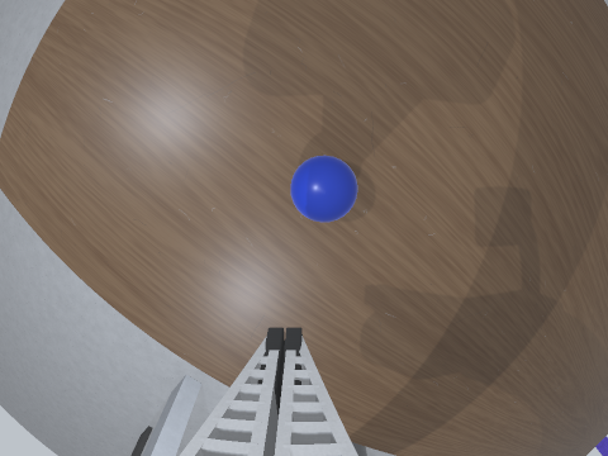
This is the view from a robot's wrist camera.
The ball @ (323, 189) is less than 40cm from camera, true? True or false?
true
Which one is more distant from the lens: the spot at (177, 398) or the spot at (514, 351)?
the spot at (177, 398)
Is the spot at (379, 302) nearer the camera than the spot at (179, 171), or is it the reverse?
the spot at (179, 171)
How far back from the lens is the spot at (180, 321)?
21.7cm
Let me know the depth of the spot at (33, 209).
18.8cm
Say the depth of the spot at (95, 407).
146.2cm
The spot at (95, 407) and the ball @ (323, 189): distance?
244.5cm
